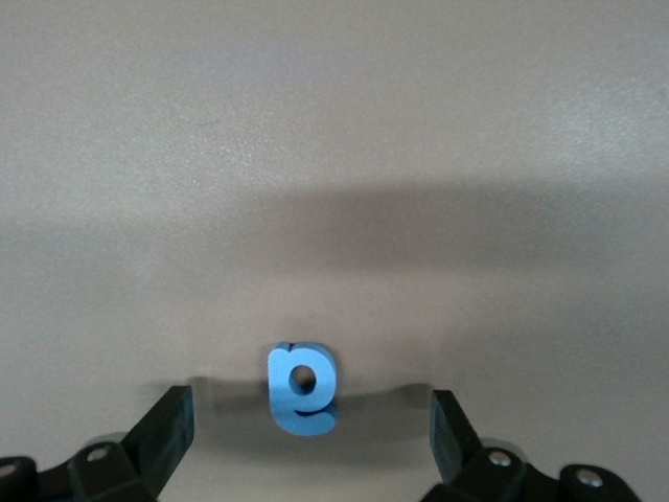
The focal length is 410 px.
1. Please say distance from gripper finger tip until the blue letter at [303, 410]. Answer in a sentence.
The blue letter at [303, 410] sits 22 mm from the gripper's fingertips.
